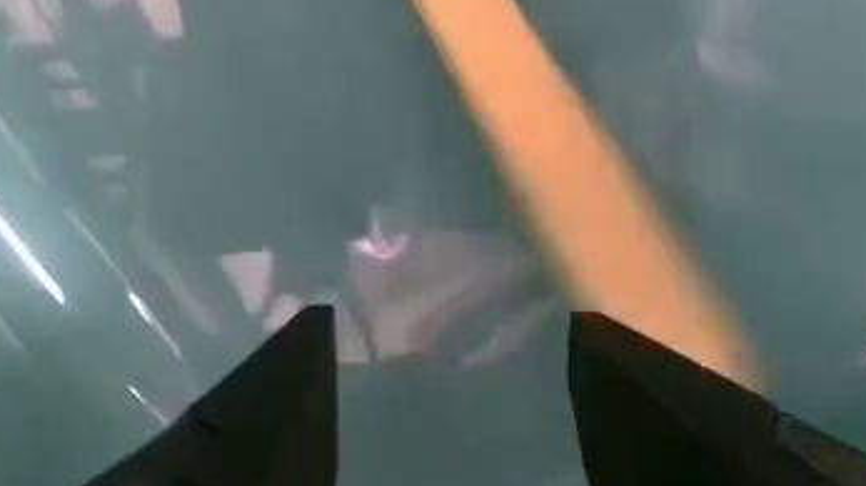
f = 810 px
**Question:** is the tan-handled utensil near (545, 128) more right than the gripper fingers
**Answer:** yes

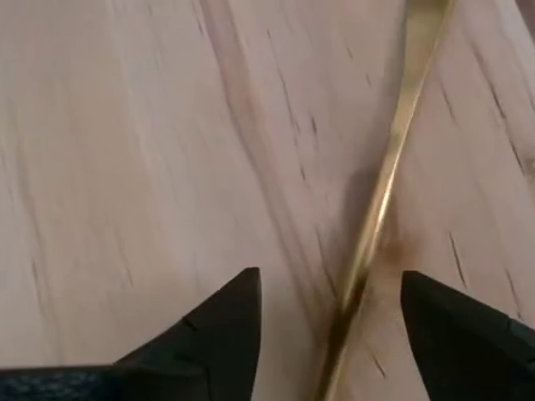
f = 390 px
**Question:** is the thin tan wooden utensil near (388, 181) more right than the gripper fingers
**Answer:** yes

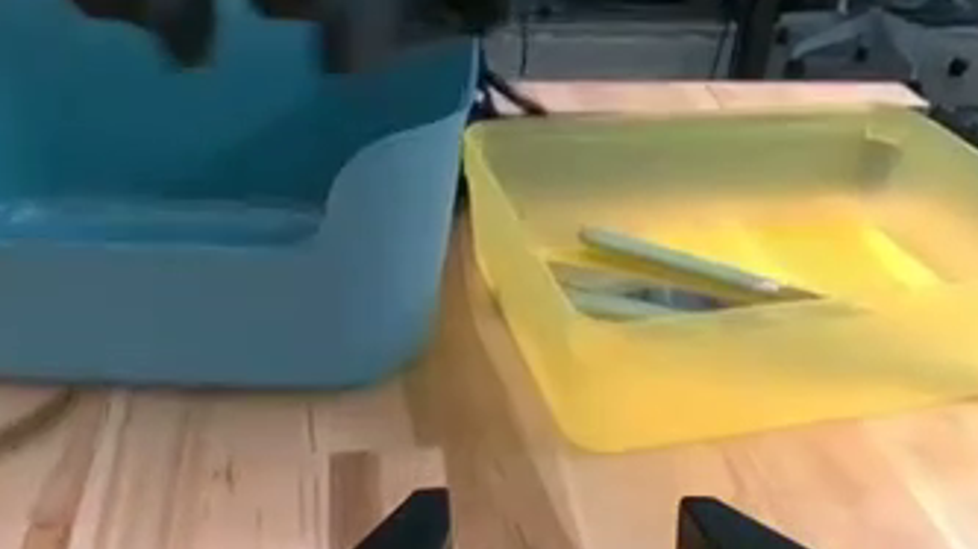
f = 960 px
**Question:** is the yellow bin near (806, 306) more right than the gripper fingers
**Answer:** yes

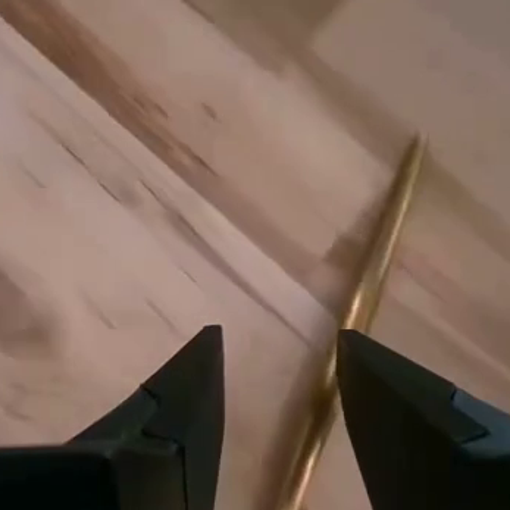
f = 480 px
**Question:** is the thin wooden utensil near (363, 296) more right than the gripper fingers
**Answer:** yes

